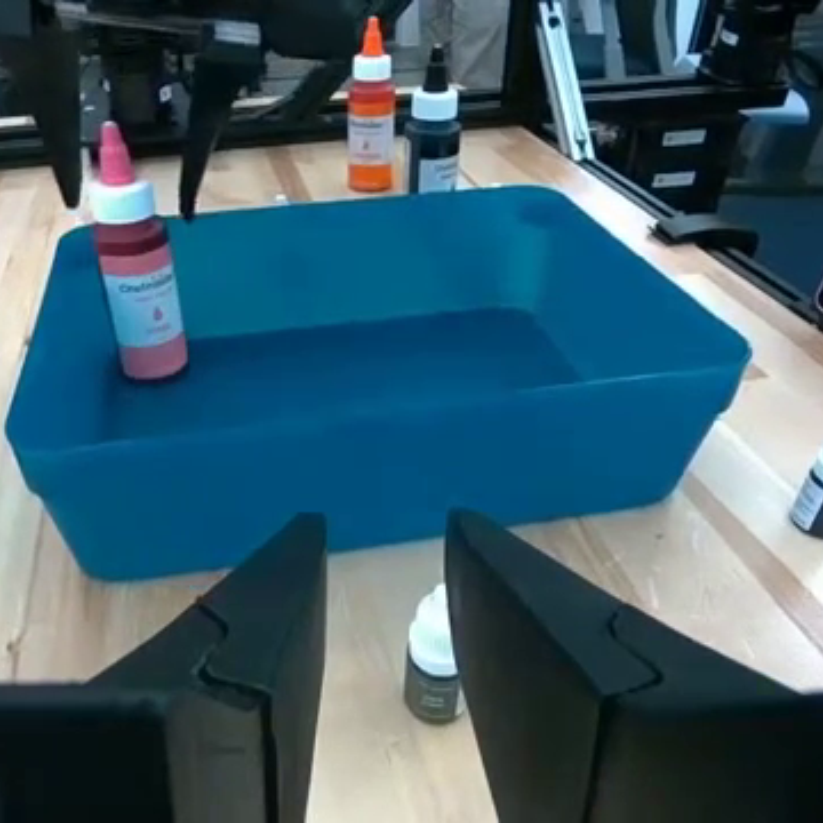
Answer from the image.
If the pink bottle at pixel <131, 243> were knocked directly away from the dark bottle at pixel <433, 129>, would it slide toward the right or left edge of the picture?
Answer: left
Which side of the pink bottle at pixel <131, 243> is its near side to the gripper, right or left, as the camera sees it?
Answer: right
